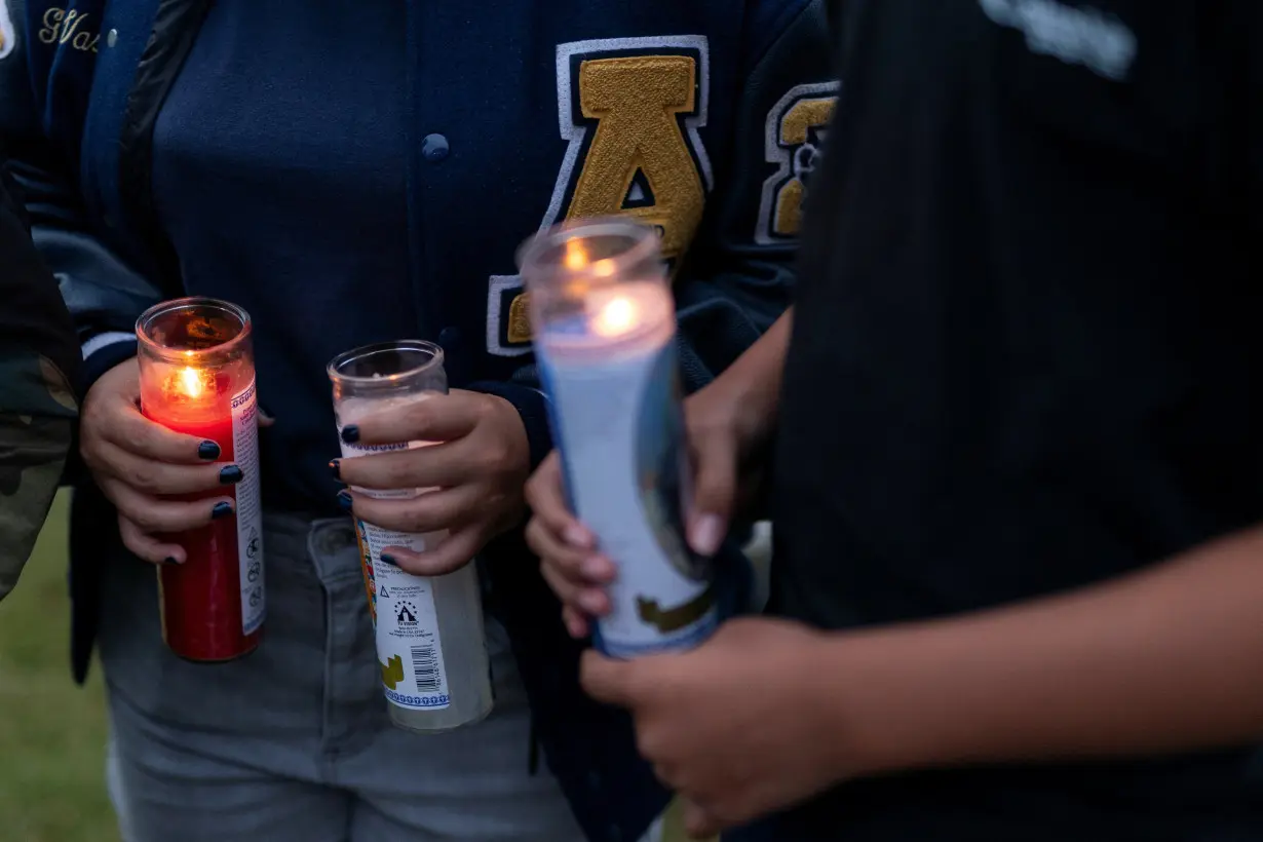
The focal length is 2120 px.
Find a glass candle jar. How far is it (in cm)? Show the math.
Pixel: (400, 599)
Edge pixels: (374, 345), (443, 727)
Span in pixels = √((443 − 374)² + (727 − 345)²) = 388 px
Physical span ≈ 21.3 cm
Distance = focal length × physical span / span in pixels = 2120 × 21.3 / 388 = 116.4 cm
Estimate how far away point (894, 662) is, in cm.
86.5
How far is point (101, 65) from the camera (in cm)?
122.7
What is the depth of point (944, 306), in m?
0.880
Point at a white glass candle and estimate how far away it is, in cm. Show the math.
Pixel: (621, 424)
Edge pixels: (583, 224), (663, 648)
Span in pixels = √((663 − 583)² + (648 − 224)²) = 431 px
Physical span ≈ 18.7 cm
Distance = focal length × physical span / span in pixels = 2120 × 18.7 / 431 = 92.0 cm
